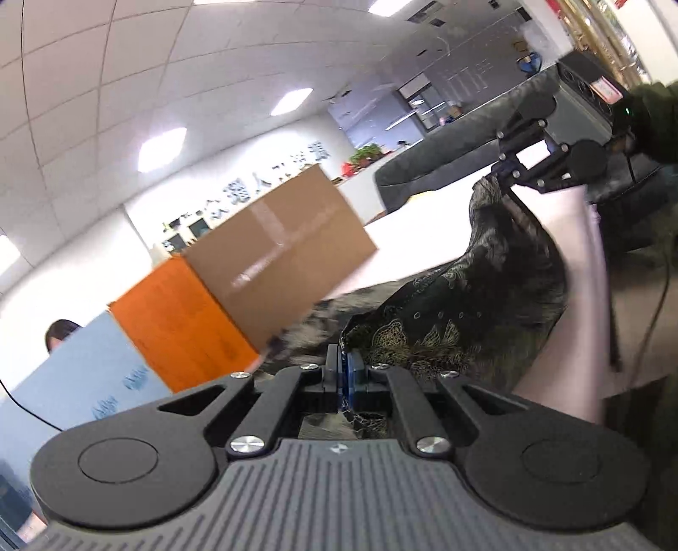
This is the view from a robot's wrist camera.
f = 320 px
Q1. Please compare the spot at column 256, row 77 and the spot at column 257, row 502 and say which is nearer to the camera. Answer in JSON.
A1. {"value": "spot at column 257, row 502"}

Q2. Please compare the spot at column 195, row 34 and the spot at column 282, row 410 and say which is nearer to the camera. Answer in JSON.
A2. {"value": "spot at column 282, row 410"}

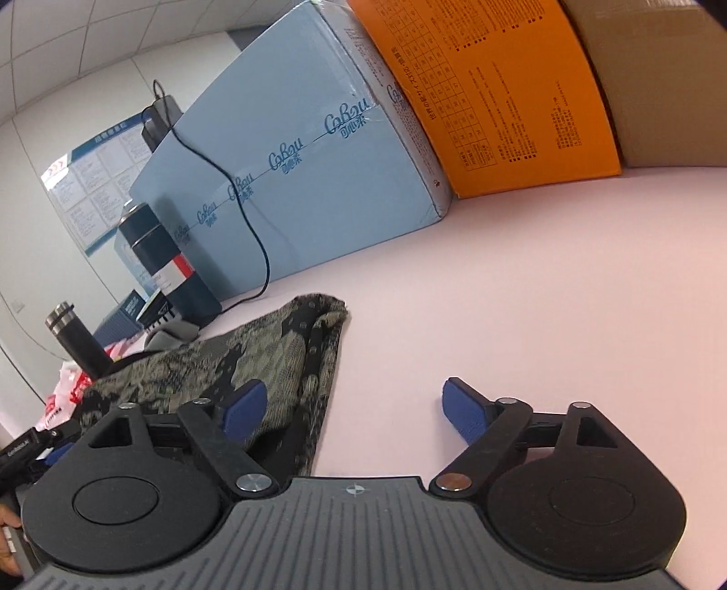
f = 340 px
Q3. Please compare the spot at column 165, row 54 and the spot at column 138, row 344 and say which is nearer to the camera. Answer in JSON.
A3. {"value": "spot at column 138, row 344"}

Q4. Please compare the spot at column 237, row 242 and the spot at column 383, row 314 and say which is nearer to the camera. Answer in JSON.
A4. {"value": "spot at column 383, row 314"}

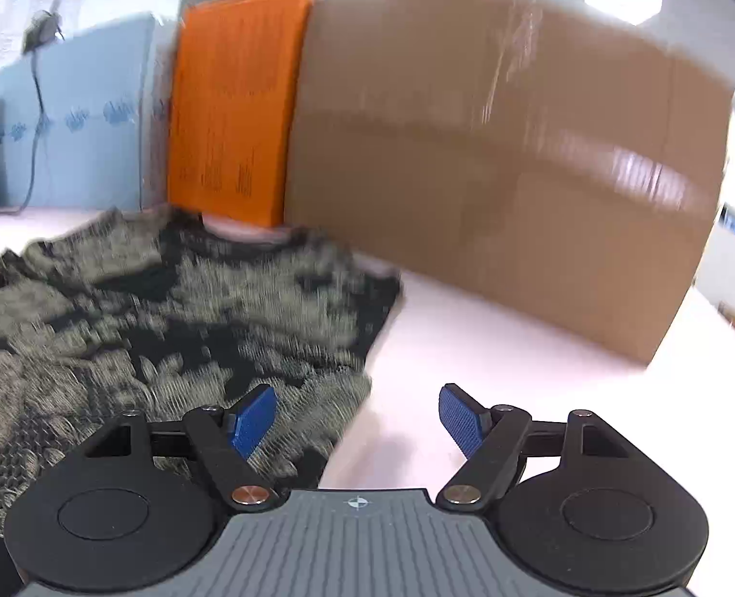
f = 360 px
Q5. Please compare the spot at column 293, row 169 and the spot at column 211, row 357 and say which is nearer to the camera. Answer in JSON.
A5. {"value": "spot at column 211, row 357"}

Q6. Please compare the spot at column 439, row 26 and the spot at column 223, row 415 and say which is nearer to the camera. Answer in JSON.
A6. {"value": "spot at column 223, row 415"}

